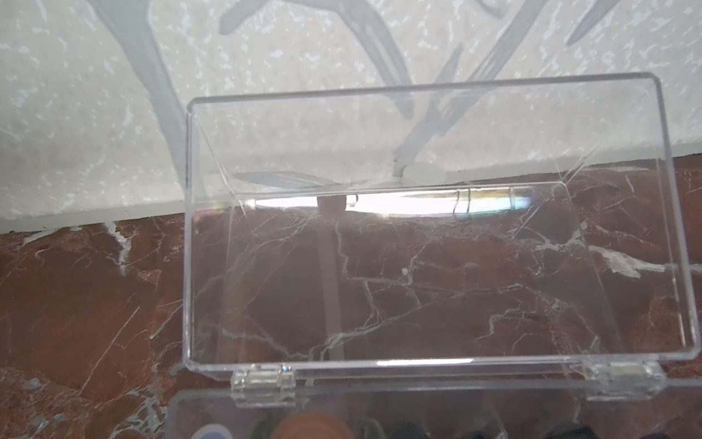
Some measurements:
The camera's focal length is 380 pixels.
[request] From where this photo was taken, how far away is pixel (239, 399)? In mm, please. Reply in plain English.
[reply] Along the camera's viewing axis, pixel (239, 399) is 123 mm out.
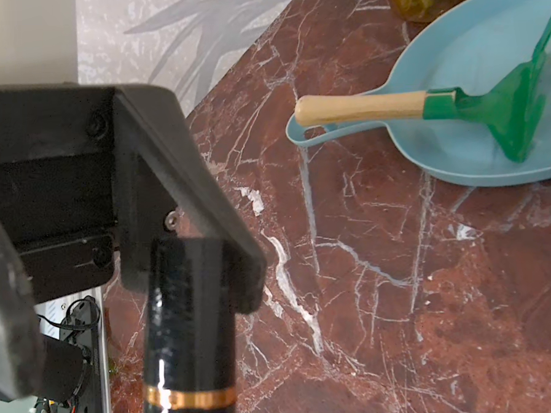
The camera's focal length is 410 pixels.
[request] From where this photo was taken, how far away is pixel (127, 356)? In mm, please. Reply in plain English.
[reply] Along the camera's viewing axis, pixel (127, 356) is 415 mm out.
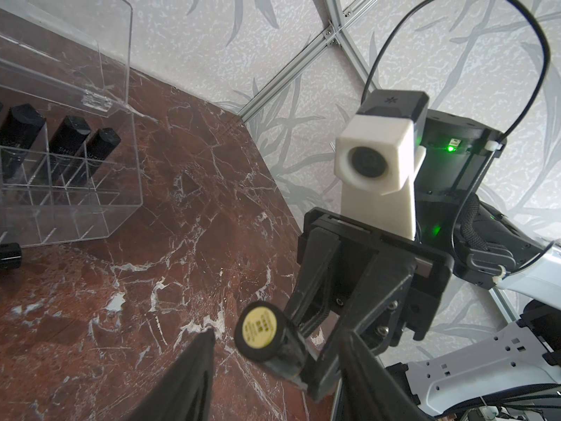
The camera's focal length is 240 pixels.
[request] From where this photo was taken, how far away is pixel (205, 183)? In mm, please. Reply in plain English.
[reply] Along the camera's viewing axis, pixel (205, 183) is 460 mm out.
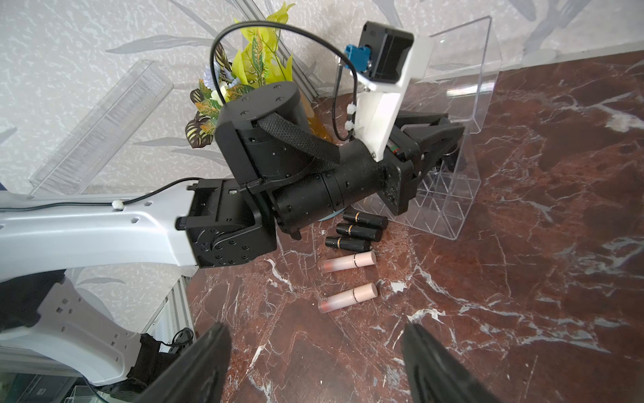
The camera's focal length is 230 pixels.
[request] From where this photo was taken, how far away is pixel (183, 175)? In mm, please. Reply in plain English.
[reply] Along the camera's viewing axis, pixel (183, 175) is 674 mm out.
